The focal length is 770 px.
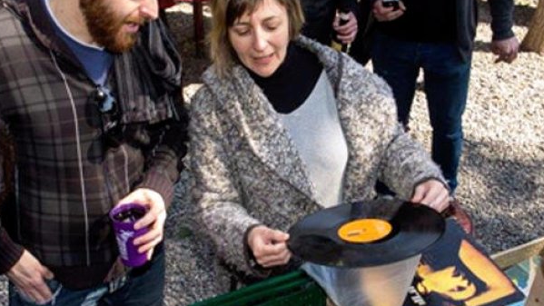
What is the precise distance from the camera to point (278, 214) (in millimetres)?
2363

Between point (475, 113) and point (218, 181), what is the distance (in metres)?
4.28

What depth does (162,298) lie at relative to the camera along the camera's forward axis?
2.67 metres

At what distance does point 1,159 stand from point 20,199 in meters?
1.13

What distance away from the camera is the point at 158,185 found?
2293 millimetres

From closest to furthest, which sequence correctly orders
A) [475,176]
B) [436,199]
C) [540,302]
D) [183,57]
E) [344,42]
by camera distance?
[540,302], [436,199], [344,42], [475,176], [183,57]

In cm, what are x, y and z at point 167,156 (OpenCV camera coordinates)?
(-32, 1, 238)

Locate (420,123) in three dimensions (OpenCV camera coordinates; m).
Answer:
(1.14, -0.22, 5.84)

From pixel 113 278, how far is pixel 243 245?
512 mm

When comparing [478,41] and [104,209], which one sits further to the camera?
[478,41]

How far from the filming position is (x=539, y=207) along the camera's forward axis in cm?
499

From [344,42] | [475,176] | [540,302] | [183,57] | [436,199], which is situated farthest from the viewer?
[183,57]

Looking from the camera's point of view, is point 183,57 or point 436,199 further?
point 183,57

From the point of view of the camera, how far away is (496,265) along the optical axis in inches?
80.1

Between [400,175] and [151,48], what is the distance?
0.85 meters

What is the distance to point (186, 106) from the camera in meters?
2.69

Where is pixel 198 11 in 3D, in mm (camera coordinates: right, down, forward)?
(-629, -1213, 6672)

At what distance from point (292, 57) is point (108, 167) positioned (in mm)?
657

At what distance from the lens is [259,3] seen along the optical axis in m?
2.23

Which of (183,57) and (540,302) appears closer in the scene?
(540,302)

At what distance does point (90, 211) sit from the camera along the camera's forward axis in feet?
7.25

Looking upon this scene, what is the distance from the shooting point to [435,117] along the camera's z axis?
4.21 meters

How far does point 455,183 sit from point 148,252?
274cm
